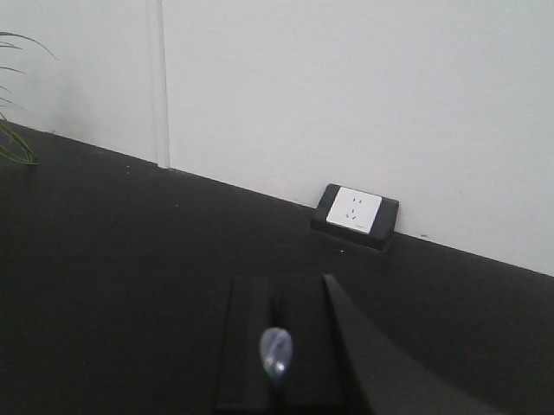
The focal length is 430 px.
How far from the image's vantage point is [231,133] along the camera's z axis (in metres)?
0.95

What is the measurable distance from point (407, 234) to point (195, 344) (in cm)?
81.1

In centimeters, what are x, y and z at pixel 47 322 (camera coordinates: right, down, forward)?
(-29.8, 16.7, 56.0)

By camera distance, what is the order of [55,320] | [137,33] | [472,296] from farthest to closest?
[137,33] → [472,296] → [55,320]

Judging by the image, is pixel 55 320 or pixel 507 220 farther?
pixel 507 220

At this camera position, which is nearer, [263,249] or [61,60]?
[263,249]

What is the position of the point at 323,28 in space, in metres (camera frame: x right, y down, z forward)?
(0.085, -0.304, 0.779)

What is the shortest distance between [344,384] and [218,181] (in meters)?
0.95

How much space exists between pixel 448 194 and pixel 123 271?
579 mm

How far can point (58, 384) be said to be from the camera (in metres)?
0.48

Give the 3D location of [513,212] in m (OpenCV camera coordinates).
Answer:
(0.412, 0.031, 0.746)

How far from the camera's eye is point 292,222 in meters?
0.86

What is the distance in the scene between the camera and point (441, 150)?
0.76m

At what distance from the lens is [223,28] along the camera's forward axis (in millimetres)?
868

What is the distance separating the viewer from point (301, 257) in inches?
29.33

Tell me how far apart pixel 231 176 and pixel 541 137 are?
2.013 ft

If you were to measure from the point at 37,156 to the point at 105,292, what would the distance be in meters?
0.62

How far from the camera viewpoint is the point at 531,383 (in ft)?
1.74

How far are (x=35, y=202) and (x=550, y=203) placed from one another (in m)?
0.94

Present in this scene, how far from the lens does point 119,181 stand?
3.173ft

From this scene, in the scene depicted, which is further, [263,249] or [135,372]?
[263,249]

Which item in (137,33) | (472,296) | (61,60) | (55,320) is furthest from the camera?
(61,60)

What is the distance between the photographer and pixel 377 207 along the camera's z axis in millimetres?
823
